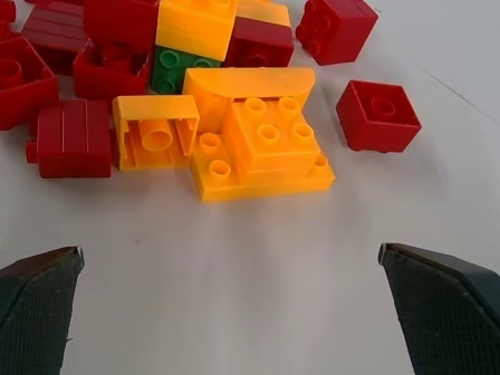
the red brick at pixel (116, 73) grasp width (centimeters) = 2.2
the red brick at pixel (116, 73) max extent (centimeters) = 3.2
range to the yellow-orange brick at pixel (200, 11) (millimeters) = 180
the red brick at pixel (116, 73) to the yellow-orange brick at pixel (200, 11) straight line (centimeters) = 4.3
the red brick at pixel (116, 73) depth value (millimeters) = 186
